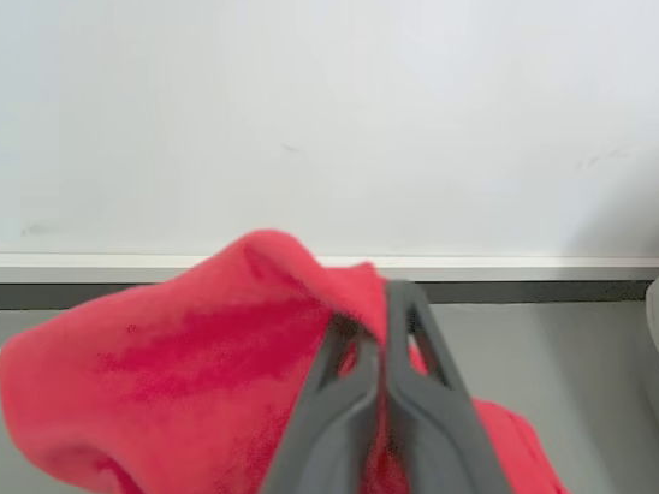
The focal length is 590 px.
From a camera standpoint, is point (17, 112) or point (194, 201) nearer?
point (17, 112)

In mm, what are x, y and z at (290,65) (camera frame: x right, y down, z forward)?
(-28, -134, 437)

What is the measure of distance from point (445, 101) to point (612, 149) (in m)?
0.189

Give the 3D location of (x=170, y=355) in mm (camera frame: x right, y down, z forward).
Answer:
(-31, 21, 117)

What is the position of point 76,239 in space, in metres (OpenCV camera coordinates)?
(-0.222, -0.006, 0.529)

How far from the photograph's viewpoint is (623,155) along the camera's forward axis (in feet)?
1.809

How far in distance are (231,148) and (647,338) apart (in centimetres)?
42.8

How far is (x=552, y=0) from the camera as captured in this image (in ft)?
1.400

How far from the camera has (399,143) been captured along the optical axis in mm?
504

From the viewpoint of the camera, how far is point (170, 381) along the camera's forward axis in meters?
0.117

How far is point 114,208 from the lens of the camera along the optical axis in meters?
0.509

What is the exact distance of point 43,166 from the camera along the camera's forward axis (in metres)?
0.469

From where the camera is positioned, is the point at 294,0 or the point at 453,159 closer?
the point at 294,0

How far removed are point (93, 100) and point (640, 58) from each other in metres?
0.437

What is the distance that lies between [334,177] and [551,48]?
207 millimetres

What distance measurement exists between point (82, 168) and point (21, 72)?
0.087 m

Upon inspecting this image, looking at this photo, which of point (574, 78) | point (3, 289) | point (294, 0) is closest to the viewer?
point (294, 0)

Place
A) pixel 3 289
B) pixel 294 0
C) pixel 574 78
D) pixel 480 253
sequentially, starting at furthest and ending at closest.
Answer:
1. pixel 480 253
2. pixel 3 289
3. pixel 574 78
4. pixel 294 0

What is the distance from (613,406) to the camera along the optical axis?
2.000ft

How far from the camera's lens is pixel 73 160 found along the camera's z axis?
1.542 ft

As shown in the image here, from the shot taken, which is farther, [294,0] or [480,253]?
[480,253]

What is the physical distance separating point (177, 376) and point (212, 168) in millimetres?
395

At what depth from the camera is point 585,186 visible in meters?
0.575
